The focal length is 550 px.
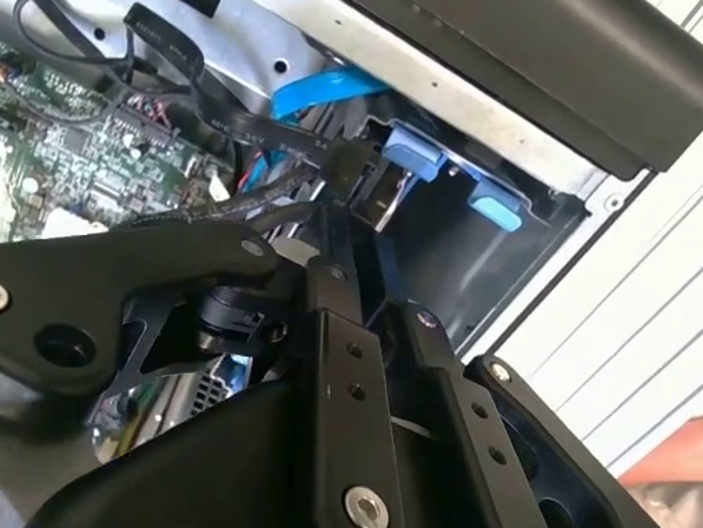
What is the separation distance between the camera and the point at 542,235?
6.95 inches

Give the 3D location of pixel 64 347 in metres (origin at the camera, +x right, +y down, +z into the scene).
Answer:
(-0.038, 0.011, 0.070)

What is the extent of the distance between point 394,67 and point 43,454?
112 mm

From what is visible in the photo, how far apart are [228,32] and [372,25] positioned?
86 mm

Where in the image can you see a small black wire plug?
[361,176]

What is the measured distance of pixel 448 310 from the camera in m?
0.214

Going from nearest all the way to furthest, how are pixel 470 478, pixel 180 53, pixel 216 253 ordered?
pixel 470 478
pixel 216 253
pixel 180 53

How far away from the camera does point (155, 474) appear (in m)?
0.064

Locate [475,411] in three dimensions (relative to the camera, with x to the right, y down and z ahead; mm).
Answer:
(22, 26, 97)

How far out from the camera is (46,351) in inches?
2.67

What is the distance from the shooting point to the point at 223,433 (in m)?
0.075

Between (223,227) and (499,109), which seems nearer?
(223,227)

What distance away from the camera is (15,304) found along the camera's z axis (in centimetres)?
6.9

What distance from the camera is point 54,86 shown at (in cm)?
27.8

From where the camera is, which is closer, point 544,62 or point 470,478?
point 470,478

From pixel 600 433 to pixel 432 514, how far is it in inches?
15.65

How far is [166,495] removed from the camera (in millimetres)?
62

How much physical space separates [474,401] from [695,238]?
31.2cm
